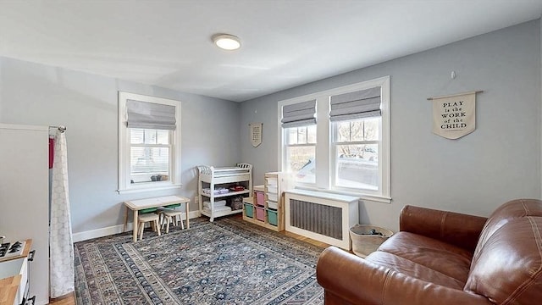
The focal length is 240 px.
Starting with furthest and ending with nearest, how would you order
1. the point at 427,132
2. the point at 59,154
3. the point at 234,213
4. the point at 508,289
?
the point at 234,213, the point at 427,132, the point at 59,154, the point at 508,289

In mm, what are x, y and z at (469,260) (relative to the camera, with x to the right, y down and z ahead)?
(1400, 761, 1709)

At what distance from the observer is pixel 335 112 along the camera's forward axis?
135 inches

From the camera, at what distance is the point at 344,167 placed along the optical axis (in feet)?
11.3

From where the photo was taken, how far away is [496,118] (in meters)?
2.23

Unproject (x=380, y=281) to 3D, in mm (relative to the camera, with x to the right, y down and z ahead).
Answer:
(509, 599, 1125)

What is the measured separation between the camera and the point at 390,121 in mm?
2926

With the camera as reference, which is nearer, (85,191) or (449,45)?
(449,45)

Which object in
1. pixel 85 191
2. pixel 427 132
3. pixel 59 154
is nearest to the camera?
pixel 59 154

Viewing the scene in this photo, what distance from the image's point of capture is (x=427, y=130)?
2633 mm

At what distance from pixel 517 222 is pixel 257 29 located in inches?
87.3

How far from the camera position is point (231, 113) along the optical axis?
504 centimetres

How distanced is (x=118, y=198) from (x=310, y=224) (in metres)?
2.88

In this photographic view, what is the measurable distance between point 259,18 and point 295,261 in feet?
8.01

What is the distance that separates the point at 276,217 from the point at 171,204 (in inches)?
63.1

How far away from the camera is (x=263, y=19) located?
6.62 ft

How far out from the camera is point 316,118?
12.1 feet

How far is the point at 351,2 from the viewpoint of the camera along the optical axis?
1.80m

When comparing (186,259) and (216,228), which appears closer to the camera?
(186,259)

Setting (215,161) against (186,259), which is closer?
(186,259)

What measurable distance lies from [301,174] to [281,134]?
782mm

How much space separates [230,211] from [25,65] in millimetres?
3457

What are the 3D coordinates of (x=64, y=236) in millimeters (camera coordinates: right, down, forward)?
(-1771, 724, 2082)
